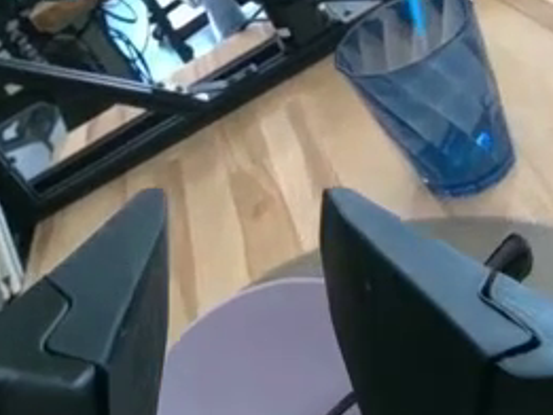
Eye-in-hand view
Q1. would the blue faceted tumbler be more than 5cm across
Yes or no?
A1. yes

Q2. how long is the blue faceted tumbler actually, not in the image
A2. ~13.2cm

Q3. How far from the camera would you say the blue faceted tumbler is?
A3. ~39.4cm

